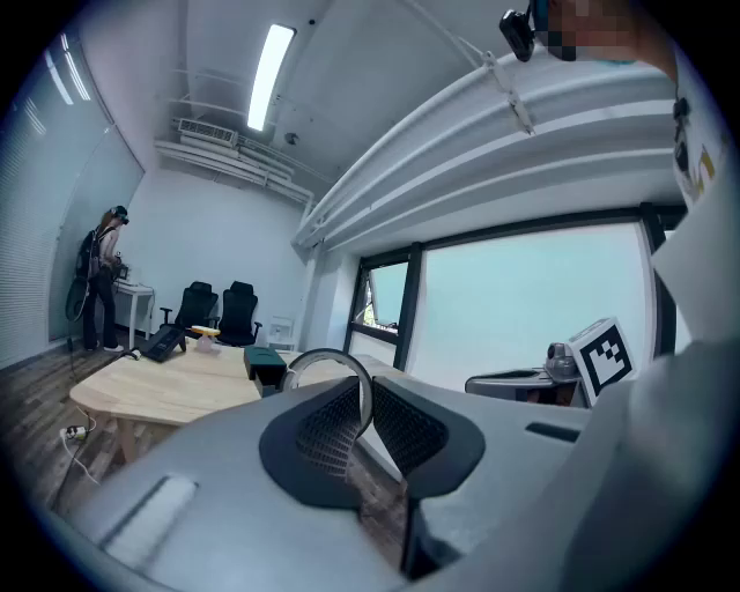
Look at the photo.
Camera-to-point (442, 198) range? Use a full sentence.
Measured from the camera, point (442, 198) is 3.6 ft away.
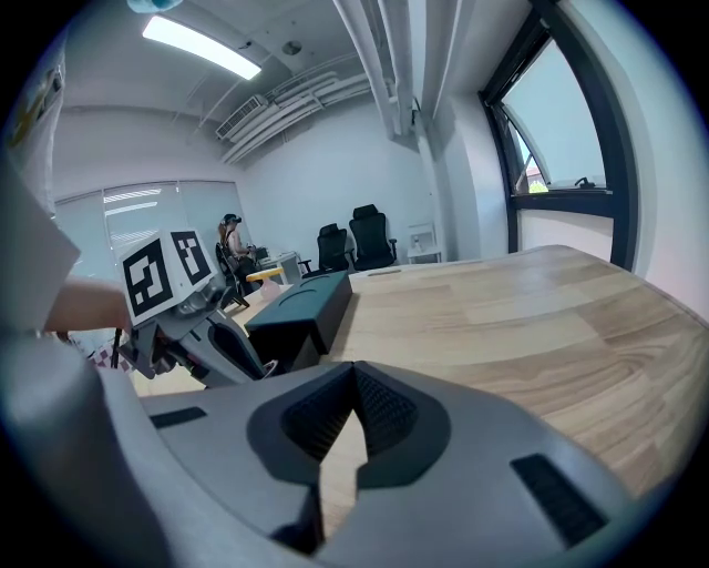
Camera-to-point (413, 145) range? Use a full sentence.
Measured from the camera, point (413, 145) is 6.1 ft away.
